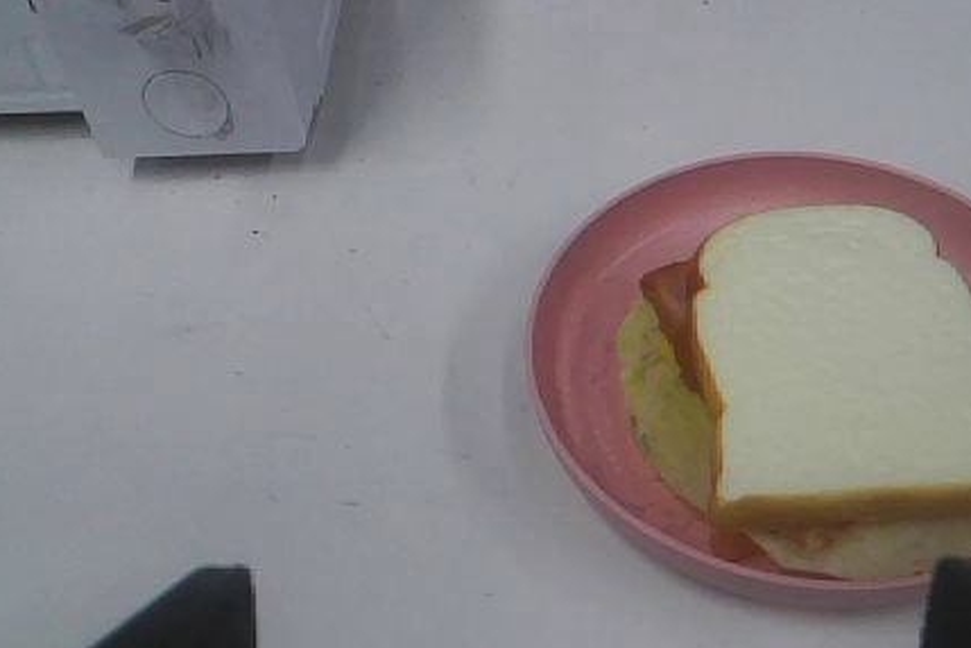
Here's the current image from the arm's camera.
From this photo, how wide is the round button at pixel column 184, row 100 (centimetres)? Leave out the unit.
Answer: 3.7
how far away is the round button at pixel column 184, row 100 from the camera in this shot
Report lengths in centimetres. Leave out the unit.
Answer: 49.5
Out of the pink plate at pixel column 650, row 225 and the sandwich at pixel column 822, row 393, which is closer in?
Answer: sandwich
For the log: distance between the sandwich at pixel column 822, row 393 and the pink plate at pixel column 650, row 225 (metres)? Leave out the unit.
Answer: 0.132
